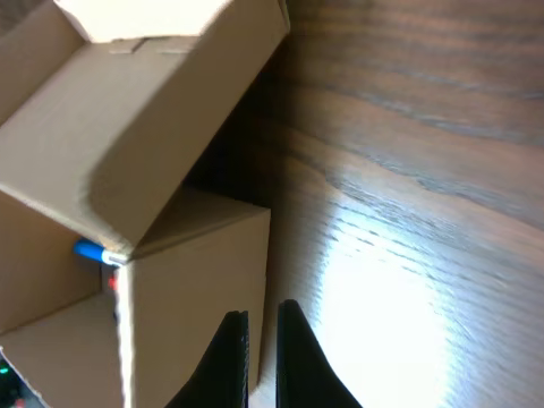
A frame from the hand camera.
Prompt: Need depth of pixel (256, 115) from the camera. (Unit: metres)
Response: Depth: 0.214 metres.

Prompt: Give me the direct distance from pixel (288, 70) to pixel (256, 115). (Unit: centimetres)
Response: That's roughly 3.1 centimetres.

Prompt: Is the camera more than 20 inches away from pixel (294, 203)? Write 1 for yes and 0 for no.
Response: 0

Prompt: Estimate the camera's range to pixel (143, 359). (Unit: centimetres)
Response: It's 15.9 centimetres away.

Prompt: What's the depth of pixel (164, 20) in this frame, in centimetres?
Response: Pixel (164, 20) sits about 22.7 centimetres away.

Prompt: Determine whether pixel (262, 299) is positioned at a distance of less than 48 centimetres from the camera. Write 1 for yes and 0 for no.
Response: 1

